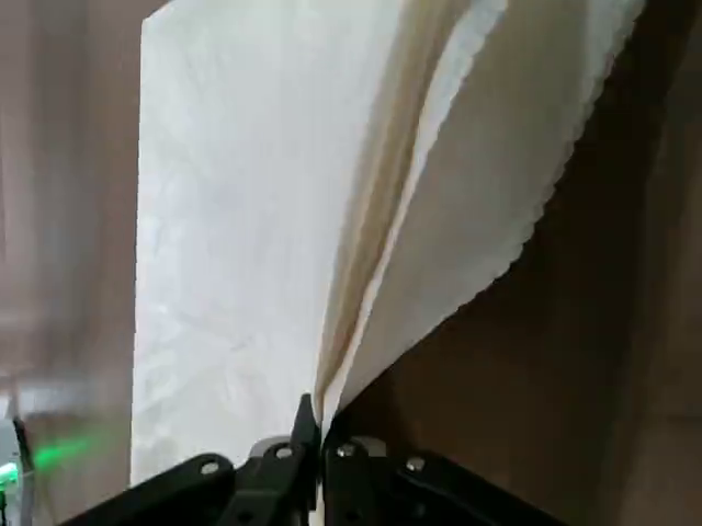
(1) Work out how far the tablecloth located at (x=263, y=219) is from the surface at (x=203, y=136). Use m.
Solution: 0.086 metres
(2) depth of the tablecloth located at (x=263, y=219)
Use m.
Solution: 0.256 metres
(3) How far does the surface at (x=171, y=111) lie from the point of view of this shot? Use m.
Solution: 0.314 metres
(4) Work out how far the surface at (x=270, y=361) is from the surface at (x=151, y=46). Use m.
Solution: 0.262 metres
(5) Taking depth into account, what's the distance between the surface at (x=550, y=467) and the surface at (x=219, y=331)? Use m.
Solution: 0.217 metres
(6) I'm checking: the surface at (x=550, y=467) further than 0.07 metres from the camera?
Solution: Yes
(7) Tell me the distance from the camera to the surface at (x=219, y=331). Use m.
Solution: 0.294 metres
